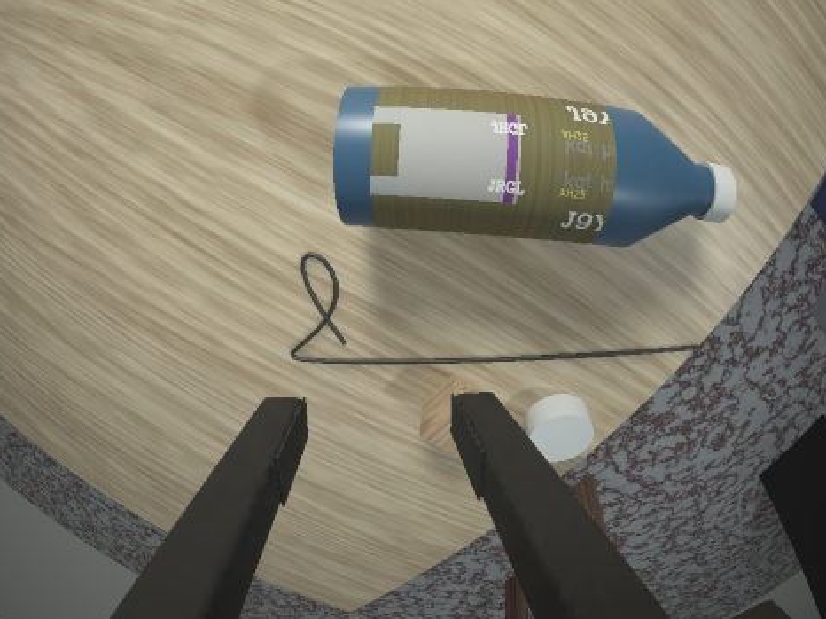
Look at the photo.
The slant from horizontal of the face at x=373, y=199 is 22°.
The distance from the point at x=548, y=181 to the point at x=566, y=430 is 19 cm.
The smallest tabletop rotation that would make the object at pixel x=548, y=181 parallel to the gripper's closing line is 2°.
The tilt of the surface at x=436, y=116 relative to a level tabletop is 43°.
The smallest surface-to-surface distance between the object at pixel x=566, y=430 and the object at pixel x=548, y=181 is 13 cm.
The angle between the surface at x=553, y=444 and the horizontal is 0°.
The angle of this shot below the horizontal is 60°.
